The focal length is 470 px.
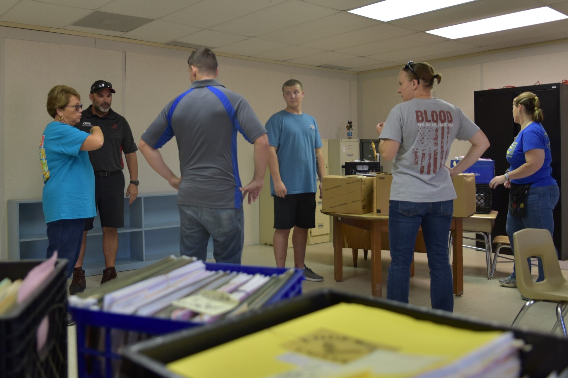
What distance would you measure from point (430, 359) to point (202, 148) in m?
1.81

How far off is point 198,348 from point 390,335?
237 mm

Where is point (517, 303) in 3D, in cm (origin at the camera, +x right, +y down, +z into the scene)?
(169, 83, 344)

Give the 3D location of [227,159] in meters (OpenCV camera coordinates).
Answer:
(-0.26, -0.14, 2.23)

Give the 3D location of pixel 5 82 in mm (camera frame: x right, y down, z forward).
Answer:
(-2599, -998, 4438)

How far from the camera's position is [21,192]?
14.9 ft

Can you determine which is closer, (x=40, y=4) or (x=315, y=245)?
(x=40, y=4)

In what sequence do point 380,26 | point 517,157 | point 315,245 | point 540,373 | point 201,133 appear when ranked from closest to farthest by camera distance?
point 540,373 → point 201,133 → point 517,157 → point 380,26 → point 315,245

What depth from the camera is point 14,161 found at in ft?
14.8

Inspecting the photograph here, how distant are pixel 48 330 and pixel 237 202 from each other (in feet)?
4.95

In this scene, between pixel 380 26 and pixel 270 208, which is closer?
pixel 380 26

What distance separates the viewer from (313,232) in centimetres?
606

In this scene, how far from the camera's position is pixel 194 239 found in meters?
2.27

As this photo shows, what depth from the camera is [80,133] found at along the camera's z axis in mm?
3045

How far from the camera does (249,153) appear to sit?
6.27 m

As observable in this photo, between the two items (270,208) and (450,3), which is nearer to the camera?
(450,3)

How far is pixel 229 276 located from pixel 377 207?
2719 mm

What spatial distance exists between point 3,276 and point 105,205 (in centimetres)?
324

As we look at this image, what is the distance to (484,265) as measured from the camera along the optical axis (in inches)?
188

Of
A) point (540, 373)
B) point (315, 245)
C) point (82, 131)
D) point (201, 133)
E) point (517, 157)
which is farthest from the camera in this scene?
point (315, 245)

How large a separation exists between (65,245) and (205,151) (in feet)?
4.75

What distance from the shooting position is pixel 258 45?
556cm

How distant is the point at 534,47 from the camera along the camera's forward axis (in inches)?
227
